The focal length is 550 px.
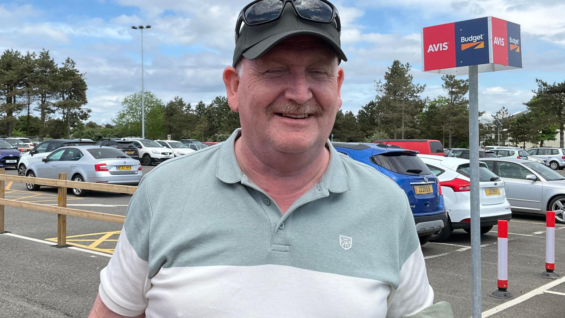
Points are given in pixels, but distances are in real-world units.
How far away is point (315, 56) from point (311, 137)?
0.23 metres

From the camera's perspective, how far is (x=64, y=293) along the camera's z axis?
218 inches

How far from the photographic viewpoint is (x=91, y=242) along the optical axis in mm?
8679

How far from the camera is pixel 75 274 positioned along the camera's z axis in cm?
635

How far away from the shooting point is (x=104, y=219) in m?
7.03

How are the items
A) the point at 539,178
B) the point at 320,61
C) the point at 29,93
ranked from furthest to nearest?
the point at 29,93
the point at 539,178
the point at 320,61

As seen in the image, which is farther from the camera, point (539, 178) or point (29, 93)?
point (29, 93)

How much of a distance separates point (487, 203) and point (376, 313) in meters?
9.01

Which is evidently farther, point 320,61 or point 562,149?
point 562,149

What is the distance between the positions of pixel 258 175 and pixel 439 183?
7.90 meters

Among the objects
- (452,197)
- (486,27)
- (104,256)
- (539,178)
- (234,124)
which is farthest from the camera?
(234,124)

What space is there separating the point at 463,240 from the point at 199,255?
30.3 feet

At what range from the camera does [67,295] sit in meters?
5.49

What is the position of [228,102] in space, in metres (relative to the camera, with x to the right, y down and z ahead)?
(-0.18, -0.19, 1.85)

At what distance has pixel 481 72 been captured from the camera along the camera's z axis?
4790 mm

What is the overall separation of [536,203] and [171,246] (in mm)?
12941

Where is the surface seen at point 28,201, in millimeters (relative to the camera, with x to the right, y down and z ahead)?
(-6711, 1125, 14531)

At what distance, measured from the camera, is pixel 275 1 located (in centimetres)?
155

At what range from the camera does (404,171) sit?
854cm

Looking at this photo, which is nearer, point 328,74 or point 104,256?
point 328,74

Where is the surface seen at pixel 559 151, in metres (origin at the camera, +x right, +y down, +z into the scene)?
(19.98, -0.51, 39.84)

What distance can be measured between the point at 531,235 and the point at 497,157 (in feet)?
11.8

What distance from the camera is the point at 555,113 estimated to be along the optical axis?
67.6 metres
